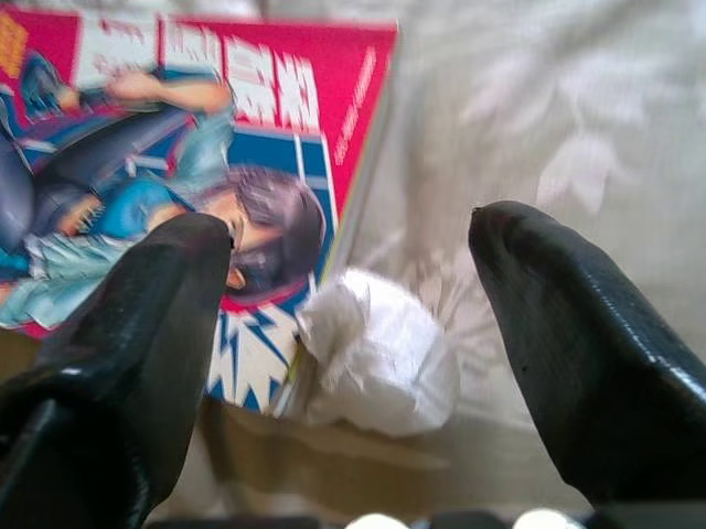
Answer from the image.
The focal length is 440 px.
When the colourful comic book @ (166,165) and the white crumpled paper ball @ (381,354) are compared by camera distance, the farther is the colourful comic book.
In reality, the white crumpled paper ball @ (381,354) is 4.6 cm wide.
